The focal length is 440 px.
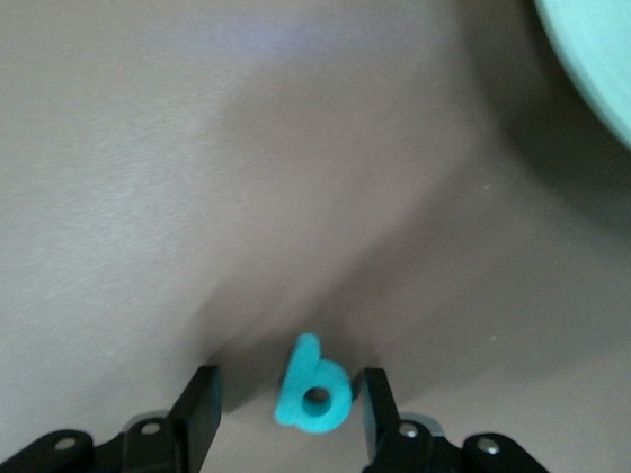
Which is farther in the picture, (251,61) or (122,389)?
(122,389)

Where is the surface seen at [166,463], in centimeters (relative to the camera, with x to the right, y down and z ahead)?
(-3.4, 5.1, 9.9)

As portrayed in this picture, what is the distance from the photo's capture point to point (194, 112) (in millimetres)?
136

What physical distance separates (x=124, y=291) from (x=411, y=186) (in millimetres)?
102

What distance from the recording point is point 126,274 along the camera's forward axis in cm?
14.7

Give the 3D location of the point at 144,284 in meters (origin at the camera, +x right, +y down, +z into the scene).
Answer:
(-0.058, 0.016, 0.148)

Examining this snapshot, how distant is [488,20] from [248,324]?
12.3cm

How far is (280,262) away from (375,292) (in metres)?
0.034

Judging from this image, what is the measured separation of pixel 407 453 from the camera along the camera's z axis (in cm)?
10.5

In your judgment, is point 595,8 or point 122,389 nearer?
point 595,8

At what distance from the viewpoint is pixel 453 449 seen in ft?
0.373

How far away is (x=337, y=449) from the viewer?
16.1 centimetres

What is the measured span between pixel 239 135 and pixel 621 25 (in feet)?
0.382

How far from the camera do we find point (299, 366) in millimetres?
145

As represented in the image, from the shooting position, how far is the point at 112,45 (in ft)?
0.432

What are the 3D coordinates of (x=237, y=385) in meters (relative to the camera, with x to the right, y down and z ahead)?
(-0.028, 0.053, 0.156)

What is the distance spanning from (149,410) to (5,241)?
0.076 metres

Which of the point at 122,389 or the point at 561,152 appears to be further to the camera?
the point at 122,389

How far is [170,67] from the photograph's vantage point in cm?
13.3

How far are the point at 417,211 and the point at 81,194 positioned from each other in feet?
0.358

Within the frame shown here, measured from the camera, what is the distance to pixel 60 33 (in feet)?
0.430
